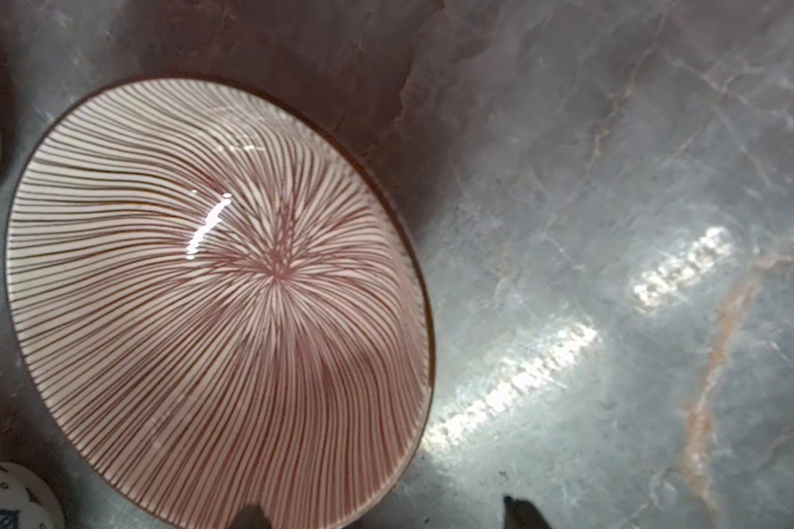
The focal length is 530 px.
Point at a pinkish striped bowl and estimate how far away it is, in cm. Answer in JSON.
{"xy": [220, 306], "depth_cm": 17.8}
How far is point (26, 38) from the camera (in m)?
0.186
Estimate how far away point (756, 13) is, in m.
0.139
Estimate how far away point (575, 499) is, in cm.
18.4
